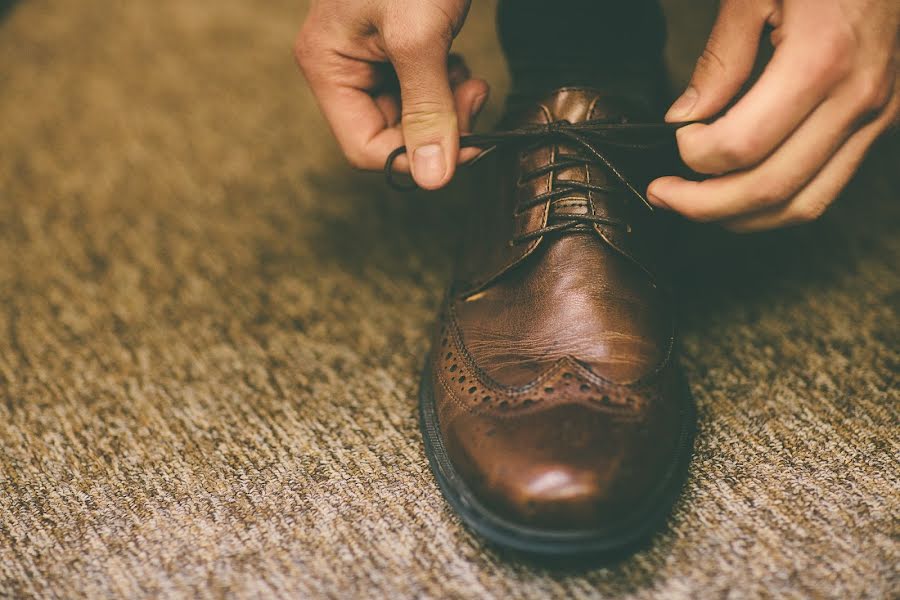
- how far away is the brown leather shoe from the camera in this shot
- 47.7 centimeters.
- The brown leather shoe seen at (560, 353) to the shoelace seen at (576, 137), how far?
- 9.7 centimeters.
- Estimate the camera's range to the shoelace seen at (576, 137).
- 50.8 centimeters.
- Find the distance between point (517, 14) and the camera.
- 54.3 centimeters.
